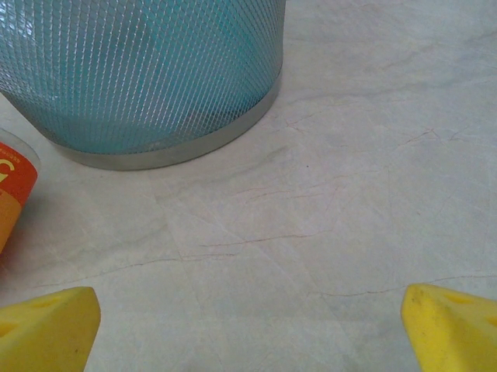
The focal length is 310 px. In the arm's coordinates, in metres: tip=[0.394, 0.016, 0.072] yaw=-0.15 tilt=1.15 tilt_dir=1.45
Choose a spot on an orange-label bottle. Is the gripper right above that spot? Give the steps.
Orange-label bottle: at (18, 172)
Spot straight below the gripper: (259, 346)
Error right in the picture: about -0.132 m
Error up in the picture: about 0.084 m
Picture right, in the arm's axes = (cos(yaw), sin(yaw)) = (cos(-0.15), sin(-0.15)) = (0.989, -0.149)
Picture up, in the arm's axes = (-sin(yaw), cos(yaw)) = (0.149, 0.989)
Move = error right * picture right + error up * picture up = -0.132 * (0.989, -0.149) + 0.084 * (0.149, 0.989) = (-0.118, 0.103) m
Goal = tip + move = (0.394, 0.016) + (-0.118, 0.103) = (0.276, 0.119) m
Distance to move = sqrt((-0.118)^2 + 0.103^2) = 0.157 m
Lined up (within 0.02 m)? 0.157 >= 0.02, so no
